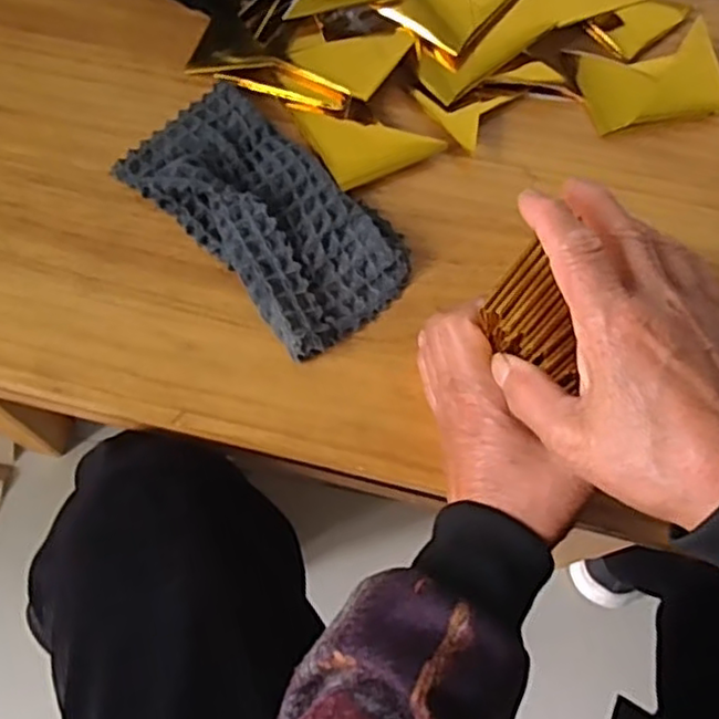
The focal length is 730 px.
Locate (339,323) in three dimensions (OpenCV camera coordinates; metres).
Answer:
(-0.012, -0.021, 0.425)

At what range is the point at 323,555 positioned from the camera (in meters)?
0.826

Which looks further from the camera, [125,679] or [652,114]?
[652,114]

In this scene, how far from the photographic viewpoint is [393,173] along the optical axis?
469 mm

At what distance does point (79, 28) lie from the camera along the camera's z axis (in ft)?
1.633

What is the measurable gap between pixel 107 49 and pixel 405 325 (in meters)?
0.290

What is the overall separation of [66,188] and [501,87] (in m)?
0.297

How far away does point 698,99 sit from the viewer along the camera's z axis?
48.8cm

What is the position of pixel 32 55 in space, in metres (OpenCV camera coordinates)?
(-0.228, -0.211, 0.488)

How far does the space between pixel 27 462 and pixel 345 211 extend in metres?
0.584

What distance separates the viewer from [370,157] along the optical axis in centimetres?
45.8

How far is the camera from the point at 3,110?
473 mm

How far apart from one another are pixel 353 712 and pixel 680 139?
0.406 metres

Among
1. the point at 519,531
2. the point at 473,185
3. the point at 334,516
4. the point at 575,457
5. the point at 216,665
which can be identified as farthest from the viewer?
the point at 334,516

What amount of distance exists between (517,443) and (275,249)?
0.182 metres

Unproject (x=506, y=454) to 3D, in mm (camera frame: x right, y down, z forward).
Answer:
(66, 42, 340)

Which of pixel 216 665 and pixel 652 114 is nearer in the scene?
pixel 216 665

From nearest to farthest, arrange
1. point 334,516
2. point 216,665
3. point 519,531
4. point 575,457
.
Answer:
point 575,457
point 519,531
point 216,665
point 334,516

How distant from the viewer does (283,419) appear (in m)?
0.410

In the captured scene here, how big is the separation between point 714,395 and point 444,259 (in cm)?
20.2

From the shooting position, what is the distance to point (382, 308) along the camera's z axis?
434 mm

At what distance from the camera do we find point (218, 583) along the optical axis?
398mm

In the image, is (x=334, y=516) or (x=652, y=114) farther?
(x=334, y=516)
